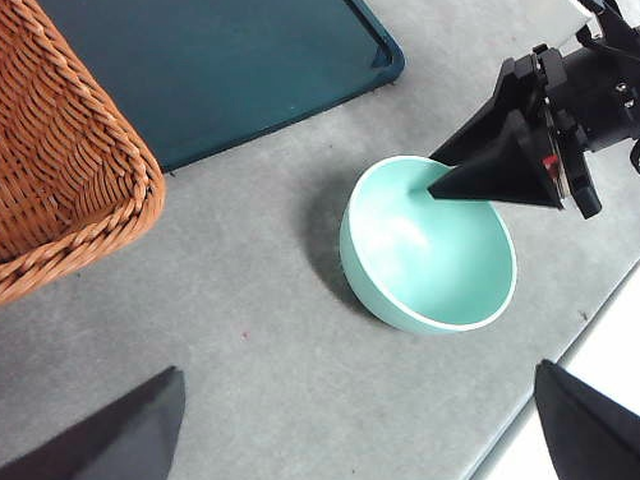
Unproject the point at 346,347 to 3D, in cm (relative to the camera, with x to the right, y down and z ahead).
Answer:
(1.7, 6.7, 35.8)

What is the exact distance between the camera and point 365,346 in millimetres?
364

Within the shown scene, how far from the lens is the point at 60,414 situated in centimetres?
28.3

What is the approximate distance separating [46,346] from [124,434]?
8.72 inches

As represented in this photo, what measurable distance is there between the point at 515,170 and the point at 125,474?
11.25 inches

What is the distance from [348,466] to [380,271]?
12.9cm

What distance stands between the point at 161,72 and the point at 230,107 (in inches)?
1.92

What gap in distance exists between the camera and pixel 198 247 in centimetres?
34.9

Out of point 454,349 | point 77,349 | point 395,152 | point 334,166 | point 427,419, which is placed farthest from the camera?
point 395,152

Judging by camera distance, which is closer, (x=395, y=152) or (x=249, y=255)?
(x=249, y=255)

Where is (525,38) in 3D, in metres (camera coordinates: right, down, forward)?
(0.219, -0.215, 0.606)

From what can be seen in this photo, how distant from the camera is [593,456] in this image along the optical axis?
93 millimetres

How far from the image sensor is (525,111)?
0.35 meters

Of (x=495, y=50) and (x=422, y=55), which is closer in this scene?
(x=422, y=55)

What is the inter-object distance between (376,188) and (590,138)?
0.13 m

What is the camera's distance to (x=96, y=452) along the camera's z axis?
0.09 m

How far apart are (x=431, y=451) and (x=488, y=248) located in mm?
136

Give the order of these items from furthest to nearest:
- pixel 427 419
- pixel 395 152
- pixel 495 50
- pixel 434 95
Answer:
pixel 495 50 → pixel 434 95 → pixel 395 152 → pixel 427 419

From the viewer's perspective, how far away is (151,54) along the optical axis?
0.40 metres

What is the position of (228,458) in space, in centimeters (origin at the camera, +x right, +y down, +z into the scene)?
(-4.7, 11.3, 30.3)

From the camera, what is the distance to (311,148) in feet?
1.38

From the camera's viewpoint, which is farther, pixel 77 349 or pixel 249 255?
pixel 249 255

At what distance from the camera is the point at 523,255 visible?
45.8 centimetres
